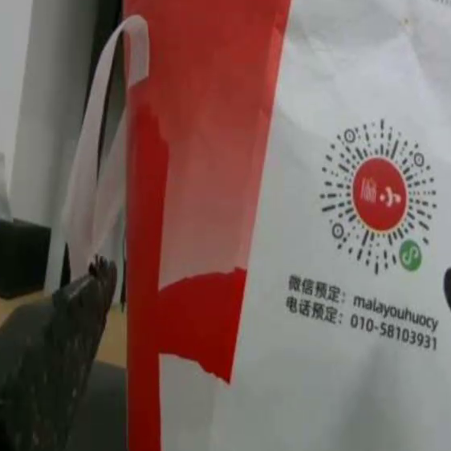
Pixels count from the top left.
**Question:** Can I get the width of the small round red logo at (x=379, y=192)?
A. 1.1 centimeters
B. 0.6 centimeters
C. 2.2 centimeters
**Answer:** C.

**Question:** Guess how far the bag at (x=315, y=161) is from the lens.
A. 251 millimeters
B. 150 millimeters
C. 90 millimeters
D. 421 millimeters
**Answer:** B.

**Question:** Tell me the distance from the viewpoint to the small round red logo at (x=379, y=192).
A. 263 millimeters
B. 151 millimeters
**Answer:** B.

